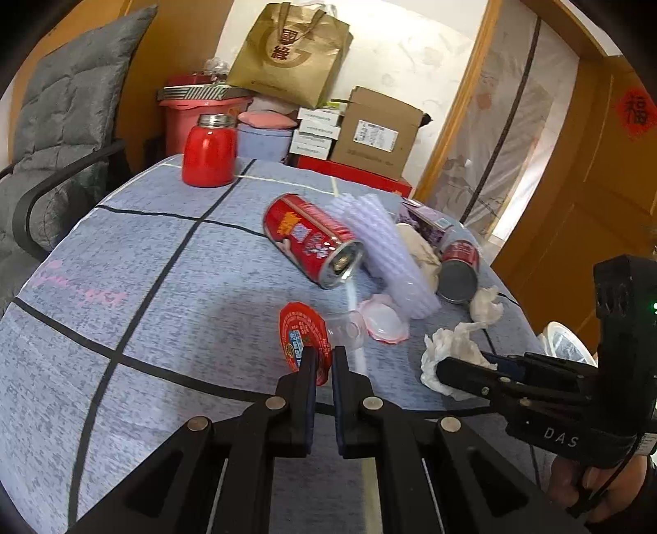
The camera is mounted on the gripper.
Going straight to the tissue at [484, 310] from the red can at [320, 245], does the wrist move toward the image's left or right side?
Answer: right
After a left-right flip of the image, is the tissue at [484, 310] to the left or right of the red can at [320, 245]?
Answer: left
